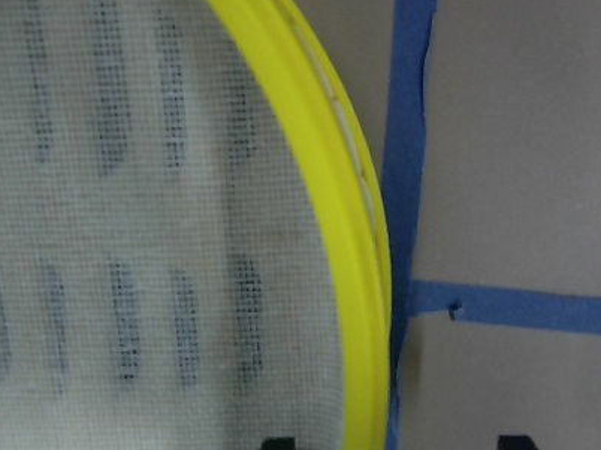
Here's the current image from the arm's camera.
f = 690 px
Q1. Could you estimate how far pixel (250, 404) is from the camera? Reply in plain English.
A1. 156 millimeters from the camera.

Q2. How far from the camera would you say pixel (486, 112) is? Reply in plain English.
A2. Estimated at 159 millimeters.

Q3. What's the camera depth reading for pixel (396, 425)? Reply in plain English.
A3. The depth is 177 millimeters.

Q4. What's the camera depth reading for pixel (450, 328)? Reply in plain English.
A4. 170 millimeters.

